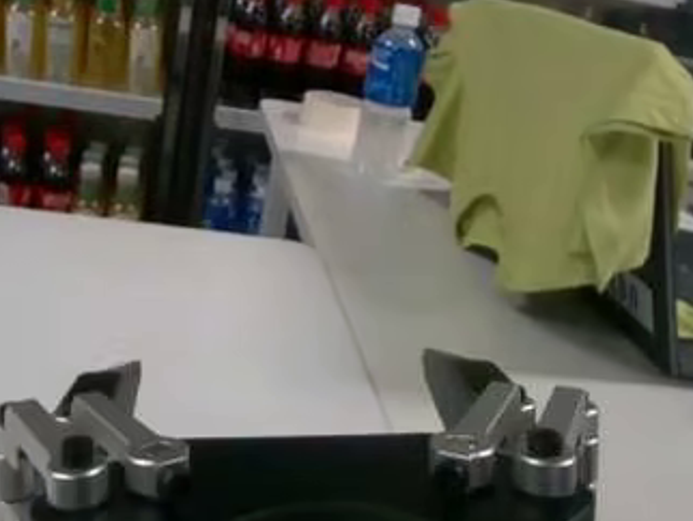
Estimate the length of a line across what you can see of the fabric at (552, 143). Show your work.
Actual size ≈ 20.8 cm
Edges: (523, 290), (577, 20)
Apparent size = √((577 − 523)² + (290 − 20)²) = 275 px
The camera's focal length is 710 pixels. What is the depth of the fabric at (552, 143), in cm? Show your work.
Depth = focal length × actual size / apparent size = 710 × 20.8 / 275 = 53.7 cm
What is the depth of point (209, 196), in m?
1.358
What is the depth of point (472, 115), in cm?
73.4
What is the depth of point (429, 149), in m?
0.793
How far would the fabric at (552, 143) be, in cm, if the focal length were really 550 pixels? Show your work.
Depth = focal length × actual size / apparent size = 550 × 20.8 / 275 = 41.6 cm
